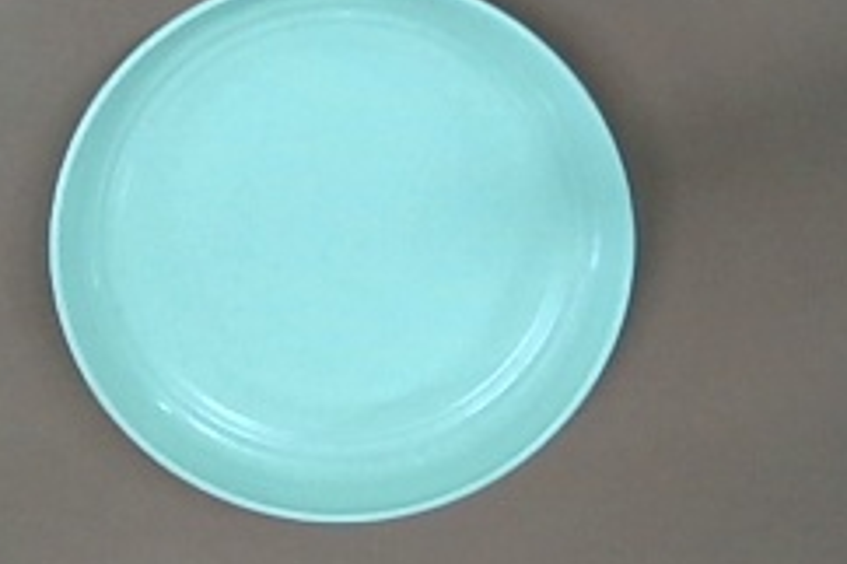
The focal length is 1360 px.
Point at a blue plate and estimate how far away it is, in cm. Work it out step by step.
Pixel: (341, 218)
Endpoints: (50, 245), (631, 245)
Size in the image = 631 - 50 = 581 px
True size ≈ 19.8 cm
Depth = focal length * true size / size in the image = 1360 * 19.8 / 581 = 46.3 cm
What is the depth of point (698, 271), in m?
0.488
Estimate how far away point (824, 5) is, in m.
0.459
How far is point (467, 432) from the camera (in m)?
0.494
